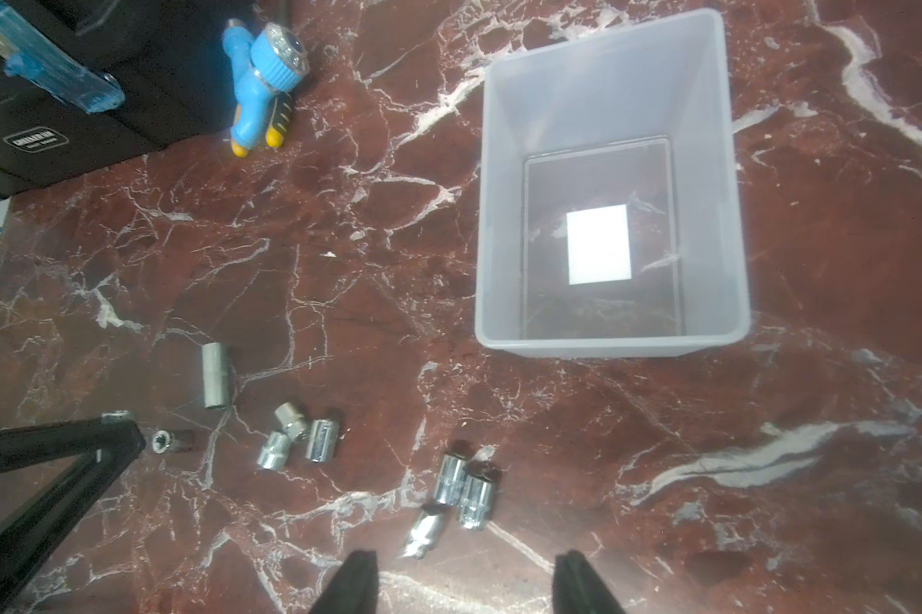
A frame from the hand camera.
(1) Between the white label @ (599,226) and the short socket @ (276,450), how far is it?
[a] 0.55 meters
[b] 0.26 meters
[c] 0.12 meters
Solution: b
(2) Give me the width of the white label @ (599,226), please.
[a] 0.07 meters
[b] 0.04 meters
Solution: b
